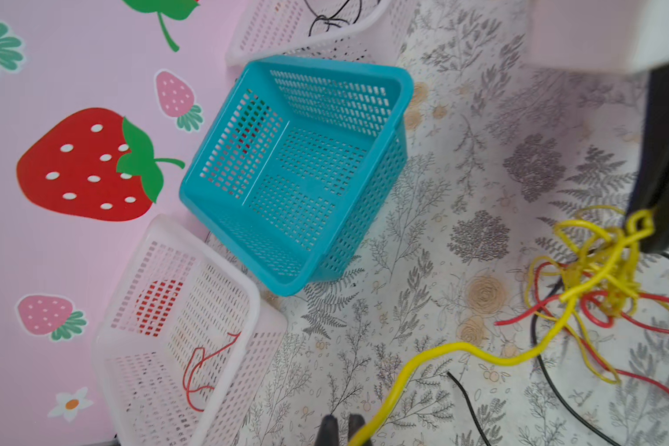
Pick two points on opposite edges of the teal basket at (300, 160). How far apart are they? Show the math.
Actual span ≈ 26.2 cm
Edge pixels: (242, 261), (354, 62)
Apparent span = √((354 − 242)² + (261 − 62)²) = 228 px
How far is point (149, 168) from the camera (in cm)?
53.6
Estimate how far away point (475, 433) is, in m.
0.28
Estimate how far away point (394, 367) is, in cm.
33.8
